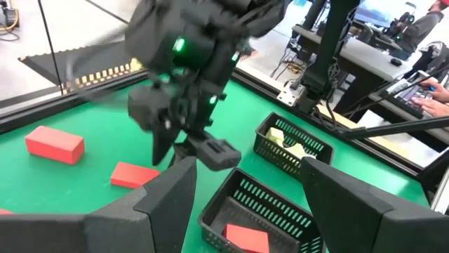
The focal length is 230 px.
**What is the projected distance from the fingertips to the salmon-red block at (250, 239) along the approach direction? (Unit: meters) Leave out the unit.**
0.148

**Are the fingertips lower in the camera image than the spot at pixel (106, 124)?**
yep

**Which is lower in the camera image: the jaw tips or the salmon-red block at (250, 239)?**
the salmon-red block at (250, 239)

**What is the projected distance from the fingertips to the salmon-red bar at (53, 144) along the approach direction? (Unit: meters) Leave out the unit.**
0.190

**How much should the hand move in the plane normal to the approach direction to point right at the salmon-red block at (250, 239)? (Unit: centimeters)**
2.2 right, 19.7 down

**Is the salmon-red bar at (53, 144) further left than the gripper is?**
yep

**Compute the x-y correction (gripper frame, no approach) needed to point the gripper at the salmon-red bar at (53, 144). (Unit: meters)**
0.252 left, 0.072 down

